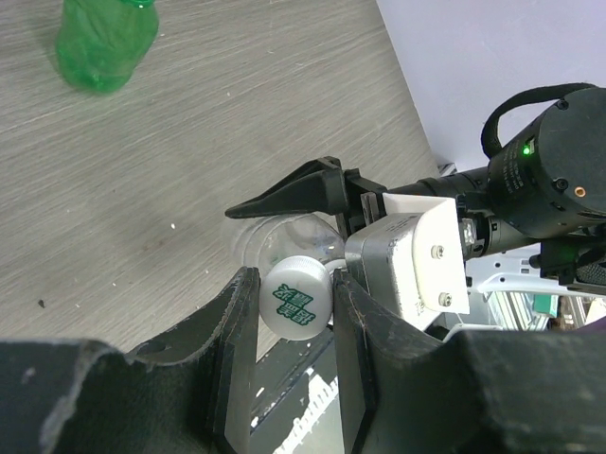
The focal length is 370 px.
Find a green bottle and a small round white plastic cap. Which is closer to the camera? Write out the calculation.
Green bottle: at (106, 35), depth ≈ 26.2 cm
Small round white plastic cap: at (295, 300), depth ≈ 13.6 cm
Comparison: 13.6 < 26.2
Answer: small round white plastic cap
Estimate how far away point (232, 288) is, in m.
0.12
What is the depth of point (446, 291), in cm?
14.4
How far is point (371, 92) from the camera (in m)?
0.62
